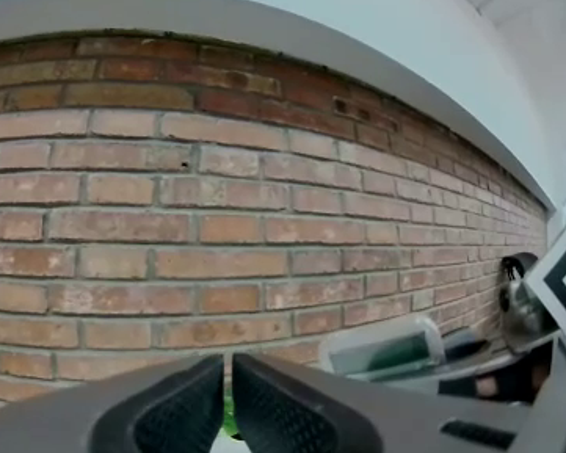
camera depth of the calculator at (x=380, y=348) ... 6 inches
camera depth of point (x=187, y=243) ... 14 inches
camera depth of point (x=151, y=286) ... 12 inches
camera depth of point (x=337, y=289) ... 19 inches
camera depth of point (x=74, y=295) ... 10 inches
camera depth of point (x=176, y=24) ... 12 inches
